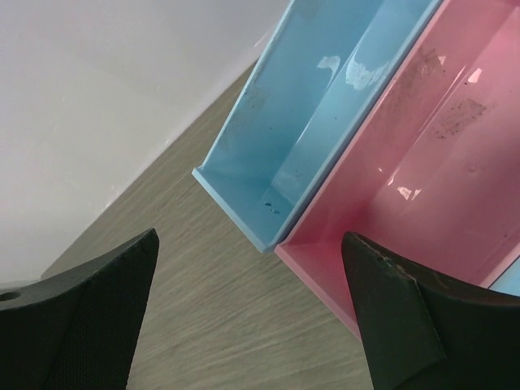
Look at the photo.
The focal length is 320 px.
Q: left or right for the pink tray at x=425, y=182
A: right
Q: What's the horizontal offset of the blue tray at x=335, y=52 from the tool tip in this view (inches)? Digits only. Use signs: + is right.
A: 2.0
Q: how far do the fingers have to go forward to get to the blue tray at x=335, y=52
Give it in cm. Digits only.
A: 11.9
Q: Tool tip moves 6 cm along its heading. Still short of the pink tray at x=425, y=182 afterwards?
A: no
